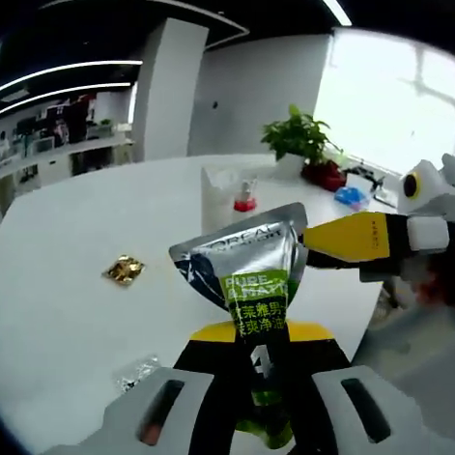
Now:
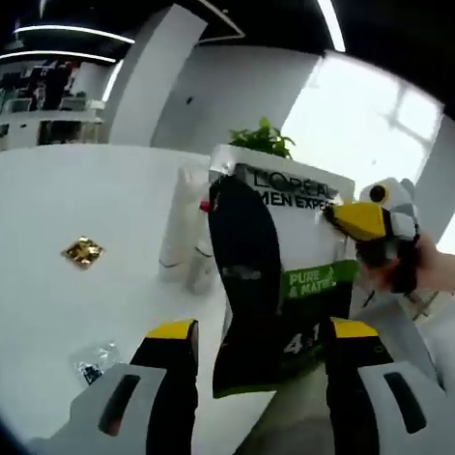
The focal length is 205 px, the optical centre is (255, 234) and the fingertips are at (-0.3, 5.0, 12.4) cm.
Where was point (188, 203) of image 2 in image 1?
[219, 206]
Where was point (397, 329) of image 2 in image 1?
out of view
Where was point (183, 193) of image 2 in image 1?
[210, 196]
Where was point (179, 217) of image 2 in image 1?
[210, 222]
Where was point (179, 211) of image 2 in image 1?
[210, 215]
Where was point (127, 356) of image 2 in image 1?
[171, 363]
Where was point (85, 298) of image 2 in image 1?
[128, 316]
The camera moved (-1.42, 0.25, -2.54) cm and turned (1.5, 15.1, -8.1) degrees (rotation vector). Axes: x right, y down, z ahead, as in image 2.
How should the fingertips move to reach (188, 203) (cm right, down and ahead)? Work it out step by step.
Match in image 1: (219, 206)
Lens distortion: too large to triangulate
Depth ≈ 24.6 cm
Right of the camera ≈ -8.3 cm
Down from the camera ≈ -3.9 cm
From the fingertips = (right, down, depth) − fingertips = (-8.3, -3.9, 24.6) − (-0.3, 5.0, 12.4) = (-8.0, -8.9, 12.2) cm
Would the fingertips close on that exact spot? no
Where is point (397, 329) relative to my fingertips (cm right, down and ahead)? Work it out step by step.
Match in image 1: out of view, so can't triangulate
Depth ≈ 19.9 cm
Right of the camera ≈ 18.7 cm
Down from the camera ≈ 12.5 cm
From the fingertips = (right, down, depth) − fingertips = (18.7, 12.5, 19.9) − (-0.3, 5.0, 12.4) = (19.0, 7.5, 7.5) cm
Would the fingertips close on that exact spot? no
